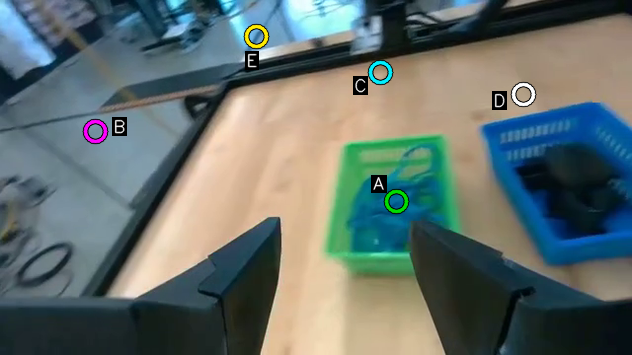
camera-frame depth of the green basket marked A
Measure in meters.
0.321 meters
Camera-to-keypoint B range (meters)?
3.099 meters
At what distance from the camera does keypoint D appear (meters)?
0.435 meters
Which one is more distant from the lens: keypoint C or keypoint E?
Keypoint E
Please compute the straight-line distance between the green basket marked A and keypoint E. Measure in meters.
3.624 meters
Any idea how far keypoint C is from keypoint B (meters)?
3.417 meters
